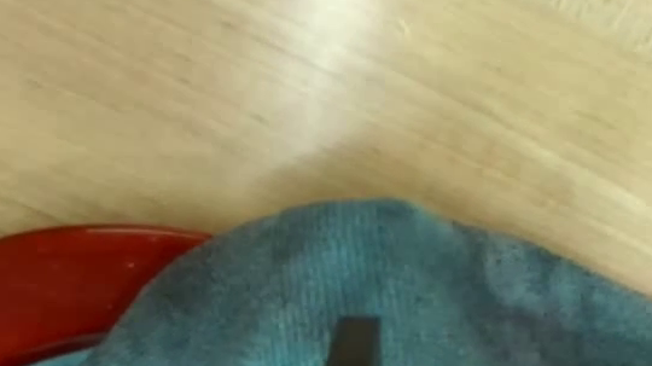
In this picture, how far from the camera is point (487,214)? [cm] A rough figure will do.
26 cm
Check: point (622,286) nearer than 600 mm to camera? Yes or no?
yes
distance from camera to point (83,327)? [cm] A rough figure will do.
27 cm
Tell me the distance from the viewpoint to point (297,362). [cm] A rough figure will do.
21 cm
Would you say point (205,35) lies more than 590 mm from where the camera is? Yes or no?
no
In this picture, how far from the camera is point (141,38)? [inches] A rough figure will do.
10 in
